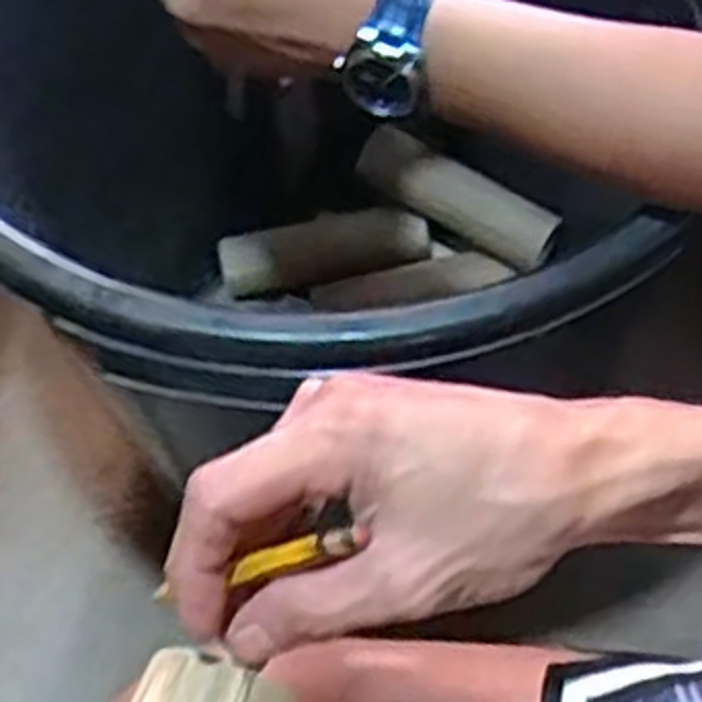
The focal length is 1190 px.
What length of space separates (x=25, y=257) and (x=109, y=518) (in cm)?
52.2

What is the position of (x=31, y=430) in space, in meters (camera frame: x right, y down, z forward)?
(-0.277, 0.067, 1.092)

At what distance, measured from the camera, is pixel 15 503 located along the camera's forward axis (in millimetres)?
1067

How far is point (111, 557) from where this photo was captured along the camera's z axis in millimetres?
1010

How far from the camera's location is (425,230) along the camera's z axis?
104.1 cm

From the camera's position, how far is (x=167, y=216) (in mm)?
1057

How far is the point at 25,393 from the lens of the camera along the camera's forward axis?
1.106 meters

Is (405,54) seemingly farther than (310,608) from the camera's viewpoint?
Yes

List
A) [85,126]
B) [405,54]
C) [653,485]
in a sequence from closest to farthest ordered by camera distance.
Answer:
[653,485] → [405,54] → [85,126]

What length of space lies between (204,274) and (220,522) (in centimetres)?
76.4

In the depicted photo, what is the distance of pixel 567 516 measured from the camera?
1.154 feet

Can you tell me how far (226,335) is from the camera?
0.518 metres

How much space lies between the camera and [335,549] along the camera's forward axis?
36.0 cm

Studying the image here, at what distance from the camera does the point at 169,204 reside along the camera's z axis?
1046 millimetres

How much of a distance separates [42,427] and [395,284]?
1.091ft

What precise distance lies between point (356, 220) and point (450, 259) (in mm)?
90

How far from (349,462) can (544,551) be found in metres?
0.064

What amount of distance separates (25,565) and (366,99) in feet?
2.114

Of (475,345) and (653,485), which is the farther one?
(475,345)

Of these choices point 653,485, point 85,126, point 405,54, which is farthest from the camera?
point 85,126

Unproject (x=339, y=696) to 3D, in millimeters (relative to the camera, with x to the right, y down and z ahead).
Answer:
(-3, 120, 433)

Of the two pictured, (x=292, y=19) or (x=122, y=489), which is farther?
(x=122, y=489)

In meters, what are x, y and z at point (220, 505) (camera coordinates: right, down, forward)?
(-0.037, 0.044, 0.359)
